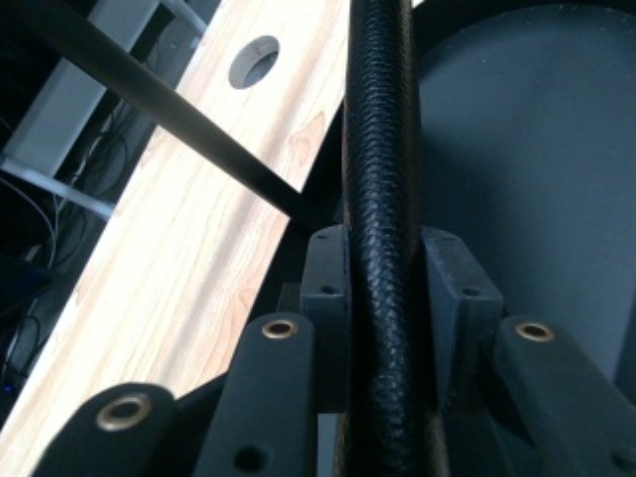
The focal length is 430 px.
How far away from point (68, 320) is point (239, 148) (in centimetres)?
25.2

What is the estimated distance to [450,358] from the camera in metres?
0.077

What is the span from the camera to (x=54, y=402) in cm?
30.7

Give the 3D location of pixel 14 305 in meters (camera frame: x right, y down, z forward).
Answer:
(-0.978, 0.216, 1.437)

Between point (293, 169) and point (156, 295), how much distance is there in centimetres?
12.5

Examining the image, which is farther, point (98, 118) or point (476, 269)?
point (98, 118)

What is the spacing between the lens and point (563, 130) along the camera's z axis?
0.188 meters

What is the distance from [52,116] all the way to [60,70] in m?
0.139

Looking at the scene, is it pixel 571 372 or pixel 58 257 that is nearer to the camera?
pixel 571 372

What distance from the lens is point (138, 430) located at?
0.056 metres

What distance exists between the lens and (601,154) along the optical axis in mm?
176

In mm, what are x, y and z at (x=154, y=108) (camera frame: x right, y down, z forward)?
(-53, -42, 142)

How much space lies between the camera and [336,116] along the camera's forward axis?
22.2 cm

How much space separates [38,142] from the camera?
4.383ft

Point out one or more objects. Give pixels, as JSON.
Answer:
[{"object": "black braided cord", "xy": [384, 179]}]

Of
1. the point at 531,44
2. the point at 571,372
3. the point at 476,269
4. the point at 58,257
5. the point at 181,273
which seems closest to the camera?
the point at 571,372

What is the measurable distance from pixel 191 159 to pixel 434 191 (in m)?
0.198

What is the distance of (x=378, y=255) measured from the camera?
0.091 meters
